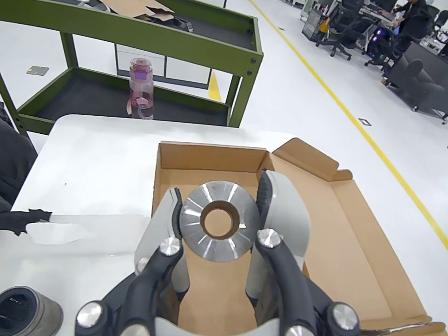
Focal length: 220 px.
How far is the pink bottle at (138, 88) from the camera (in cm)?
69.8
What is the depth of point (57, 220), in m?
0.256
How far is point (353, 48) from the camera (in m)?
3.883
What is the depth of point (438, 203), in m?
1.613
